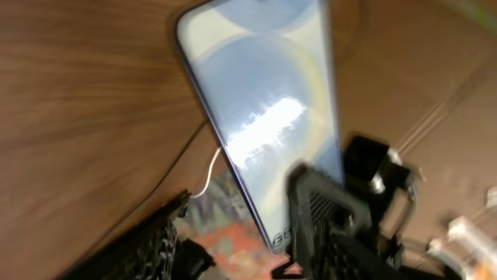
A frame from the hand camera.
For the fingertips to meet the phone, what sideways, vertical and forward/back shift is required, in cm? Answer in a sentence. For the tool tip to get to the phone, move it 0.3 centimeters to the right, 6.2 centimeters up and 4.3 centimeters forward.
